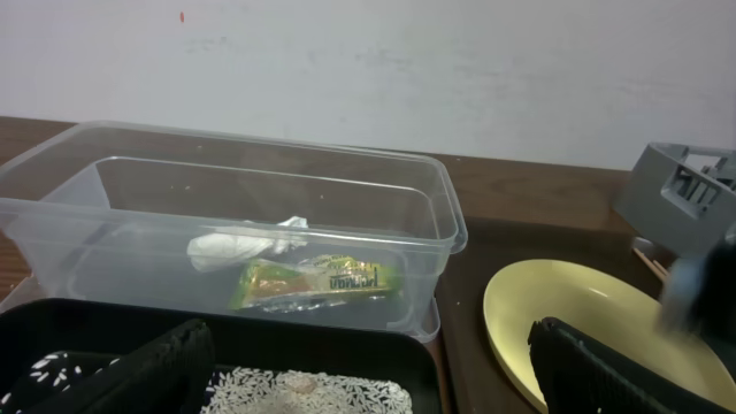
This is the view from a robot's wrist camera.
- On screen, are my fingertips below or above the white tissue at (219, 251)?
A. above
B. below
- B.
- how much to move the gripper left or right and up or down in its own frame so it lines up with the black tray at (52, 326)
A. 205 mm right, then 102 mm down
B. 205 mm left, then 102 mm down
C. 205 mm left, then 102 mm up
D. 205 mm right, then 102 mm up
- B.
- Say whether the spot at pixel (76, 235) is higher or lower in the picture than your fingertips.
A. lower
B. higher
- B.
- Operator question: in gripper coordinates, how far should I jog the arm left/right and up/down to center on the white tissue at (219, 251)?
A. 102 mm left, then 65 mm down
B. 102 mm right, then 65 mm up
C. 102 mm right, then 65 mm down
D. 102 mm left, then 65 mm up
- A.
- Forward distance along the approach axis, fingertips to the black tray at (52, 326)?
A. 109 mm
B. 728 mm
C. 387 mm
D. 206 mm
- A.
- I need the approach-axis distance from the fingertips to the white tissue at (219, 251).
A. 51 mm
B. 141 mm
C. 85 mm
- B.
